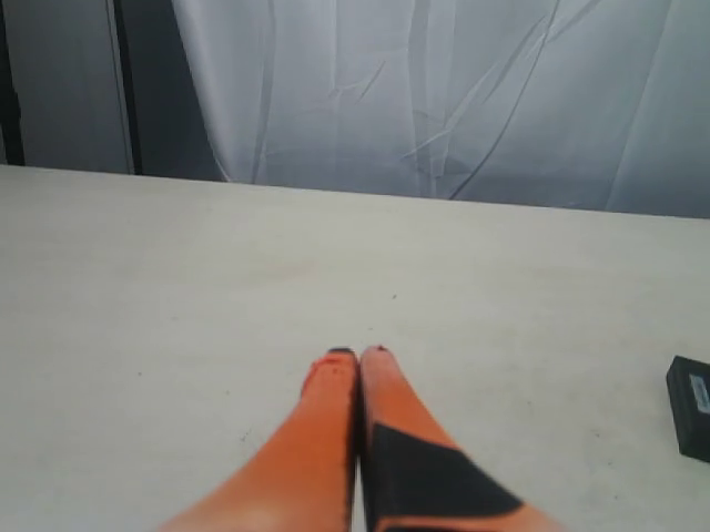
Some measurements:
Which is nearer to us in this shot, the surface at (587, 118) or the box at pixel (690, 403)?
The box at pixel (690, 403).
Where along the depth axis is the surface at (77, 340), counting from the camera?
409 mm.
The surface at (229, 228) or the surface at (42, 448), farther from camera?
The surface at (229, 228).
